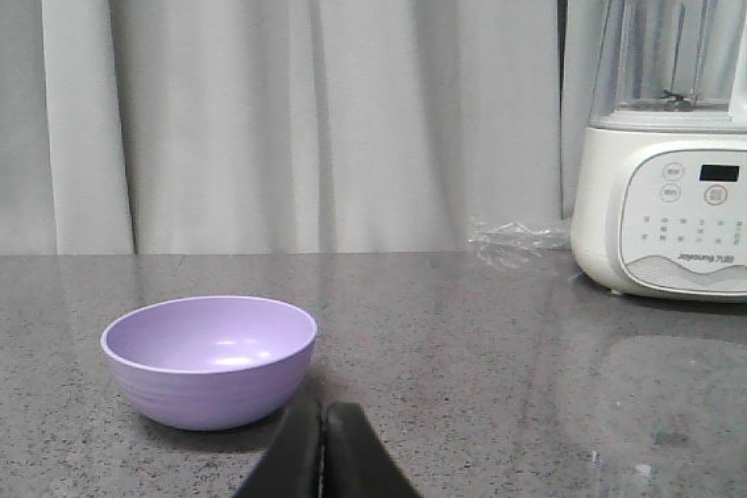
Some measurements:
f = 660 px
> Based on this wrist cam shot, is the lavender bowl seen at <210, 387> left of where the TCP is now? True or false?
True
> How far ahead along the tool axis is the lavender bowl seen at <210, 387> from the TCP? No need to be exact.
About 8 inches
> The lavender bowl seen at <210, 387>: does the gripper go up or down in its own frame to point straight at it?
Down
